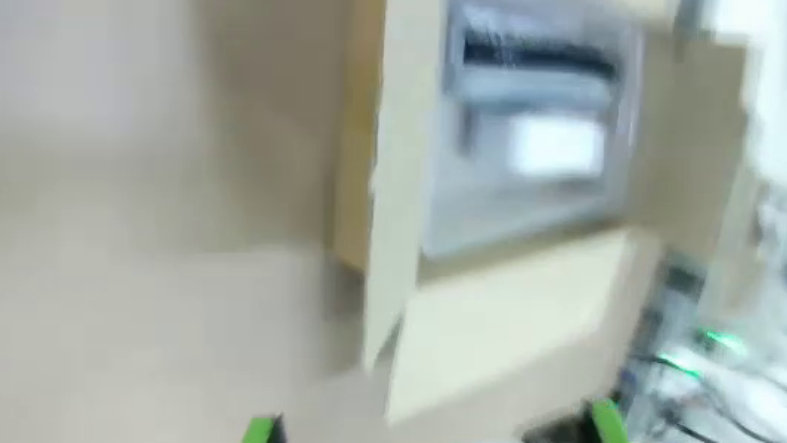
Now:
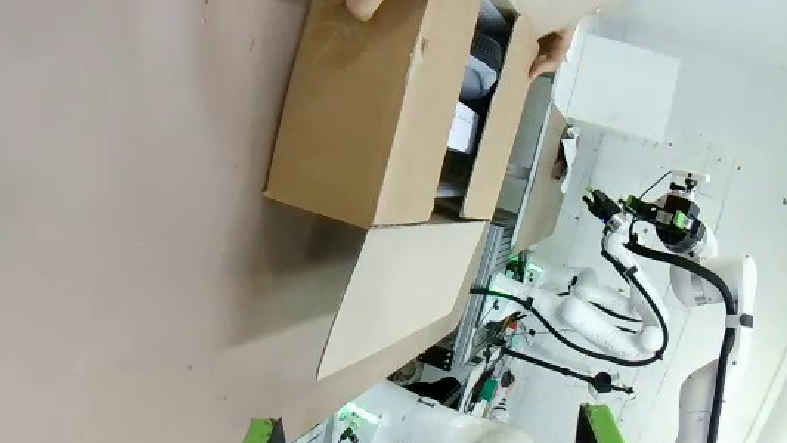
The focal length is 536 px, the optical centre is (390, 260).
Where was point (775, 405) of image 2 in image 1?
out of view
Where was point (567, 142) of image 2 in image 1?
[764, 208]
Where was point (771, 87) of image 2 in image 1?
out of view
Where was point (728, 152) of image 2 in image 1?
out of view
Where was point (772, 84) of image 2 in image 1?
out of view
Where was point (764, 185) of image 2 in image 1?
out of view
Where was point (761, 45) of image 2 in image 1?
out of view
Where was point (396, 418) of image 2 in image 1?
out of view
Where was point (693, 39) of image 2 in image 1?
out of view
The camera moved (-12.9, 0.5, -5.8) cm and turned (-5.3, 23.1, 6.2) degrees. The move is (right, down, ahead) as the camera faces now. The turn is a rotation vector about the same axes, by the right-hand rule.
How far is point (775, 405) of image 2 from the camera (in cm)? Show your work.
Same point in image 1: out of view, so can't triangulate
Depth ≈ 277.2 cm
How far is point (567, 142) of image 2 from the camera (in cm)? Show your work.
Same point in image 1: (764, 208)
Lens distortion: too large to triangulate
Depth ≈ 220.9 cm
